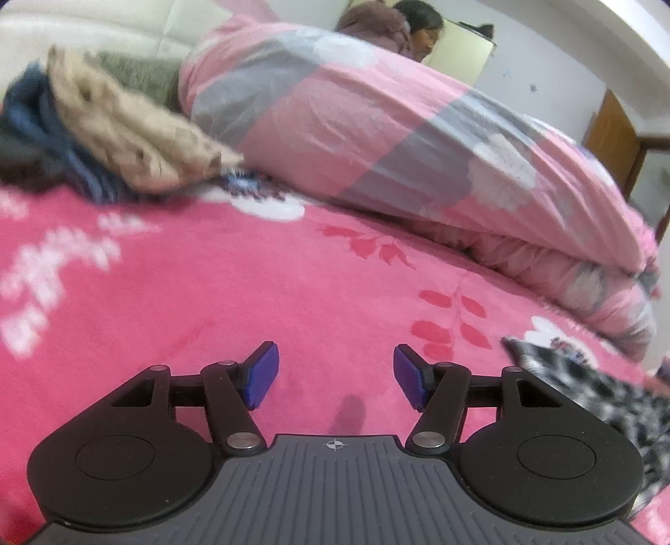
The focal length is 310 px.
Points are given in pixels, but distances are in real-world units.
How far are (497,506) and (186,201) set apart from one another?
1.164 feet

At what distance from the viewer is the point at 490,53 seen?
153.2cm

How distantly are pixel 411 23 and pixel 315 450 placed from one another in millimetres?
1089

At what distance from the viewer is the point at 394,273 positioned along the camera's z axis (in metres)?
0.38

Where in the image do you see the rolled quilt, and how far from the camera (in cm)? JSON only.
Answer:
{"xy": [377, 138], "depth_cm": 41.6}

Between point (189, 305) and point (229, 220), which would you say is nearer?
point (189, 305)

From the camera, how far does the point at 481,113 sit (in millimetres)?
406

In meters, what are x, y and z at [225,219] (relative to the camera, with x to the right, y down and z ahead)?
(-0.116, -0.060, 0.313)

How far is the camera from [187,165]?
250 mm

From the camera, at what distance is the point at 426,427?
0.07m

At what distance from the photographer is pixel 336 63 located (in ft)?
1.32

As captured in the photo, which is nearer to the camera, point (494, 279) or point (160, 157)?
point (160, 157)

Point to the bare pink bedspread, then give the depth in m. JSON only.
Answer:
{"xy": [209, 293], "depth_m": 0.198}

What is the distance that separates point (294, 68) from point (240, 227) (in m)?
0.29

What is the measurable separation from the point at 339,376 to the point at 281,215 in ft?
0.85

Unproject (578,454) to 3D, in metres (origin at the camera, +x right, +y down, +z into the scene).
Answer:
(0.053, 0.039, 0.045)

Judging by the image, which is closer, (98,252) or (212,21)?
(98,252)

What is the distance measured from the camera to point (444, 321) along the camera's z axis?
1.060 ft

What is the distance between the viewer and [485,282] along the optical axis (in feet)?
1.65
